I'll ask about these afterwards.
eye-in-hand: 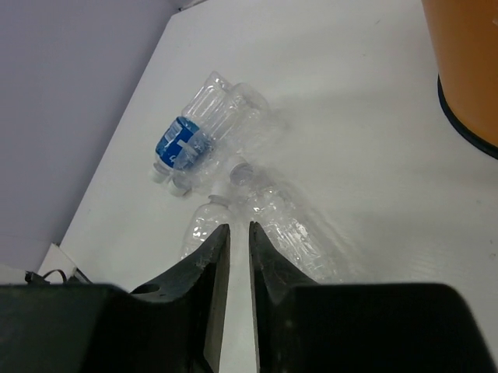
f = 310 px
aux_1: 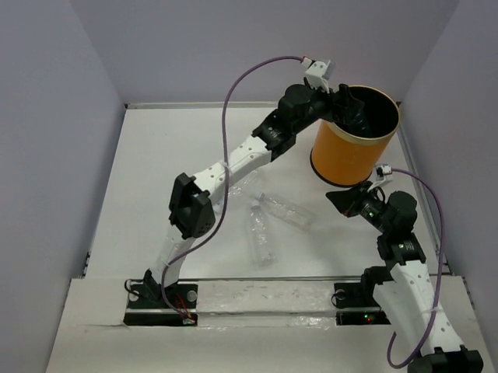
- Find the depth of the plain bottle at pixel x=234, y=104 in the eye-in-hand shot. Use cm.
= 39.6
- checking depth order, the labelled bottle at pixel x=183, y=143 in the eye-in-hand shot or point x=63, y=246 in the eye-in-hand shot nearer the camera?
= labelled bottle at pixel x=183, y=143 in the eye-in-hand shot
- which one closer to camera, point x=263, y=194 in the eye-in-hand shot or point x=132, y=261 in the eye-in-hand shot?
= point x=263, y=194 in the eye-in-hand shot
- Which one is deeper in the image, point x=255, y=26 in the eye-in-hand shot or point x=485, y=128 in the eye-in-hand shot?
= point x=255, y=26 in the eye-in-hand shot
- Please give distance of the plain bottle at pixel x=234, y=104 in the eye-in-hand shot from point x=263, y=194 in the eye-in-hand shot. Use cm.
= 12.2
